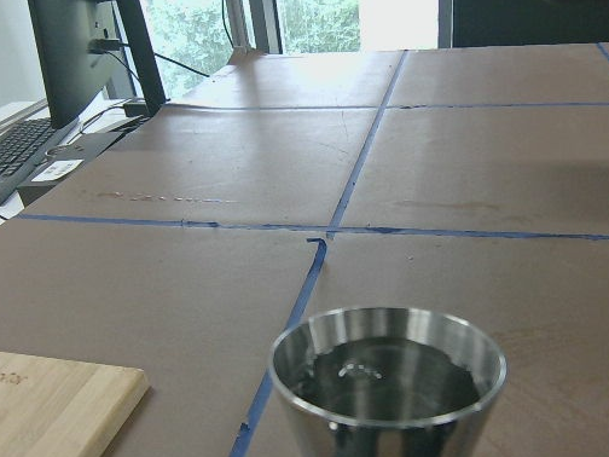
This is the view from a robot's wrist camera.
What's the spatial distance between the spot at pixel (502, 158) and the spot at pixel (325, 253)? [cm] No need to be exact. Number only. 30
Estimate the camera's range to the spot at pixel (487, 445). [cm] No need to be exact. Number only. 34
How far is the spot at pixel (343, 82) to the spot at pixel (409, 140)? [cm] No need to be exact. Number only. 33
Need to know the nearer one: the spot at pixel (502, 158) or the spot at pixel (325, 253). spot at pixel (325, 253)
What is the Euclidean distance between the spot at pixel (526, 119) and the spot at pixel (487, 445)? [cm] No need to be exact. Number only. 60
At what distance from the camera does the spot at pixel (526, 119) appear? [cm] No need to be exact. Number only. 82
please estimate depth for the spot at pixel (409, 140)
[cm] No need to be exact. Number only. 79
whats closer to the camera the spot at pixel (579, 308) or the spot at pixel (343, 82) spot at pixel (579, 308)
